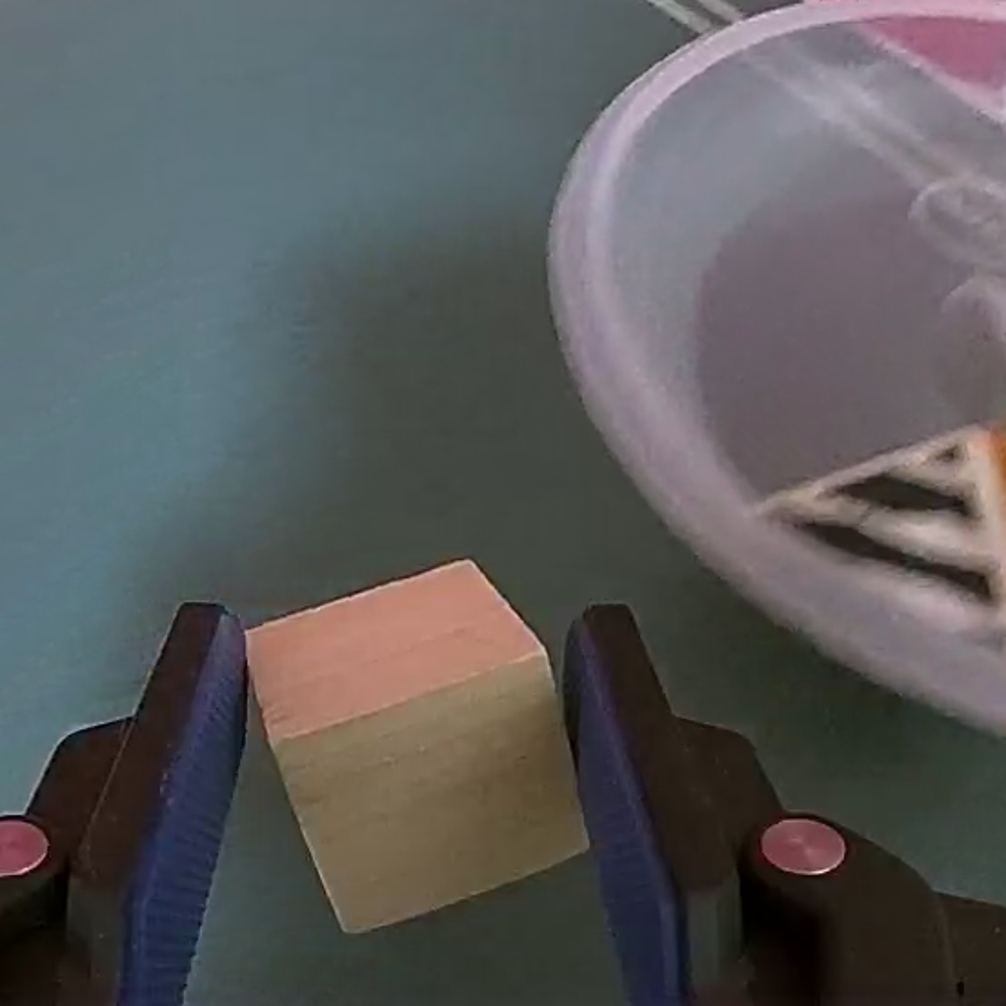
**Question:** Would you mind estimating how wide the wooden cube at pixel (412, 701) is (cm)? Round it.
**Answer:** 3

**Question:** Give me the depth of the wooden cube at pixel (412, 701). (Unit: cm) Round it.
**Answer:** 11

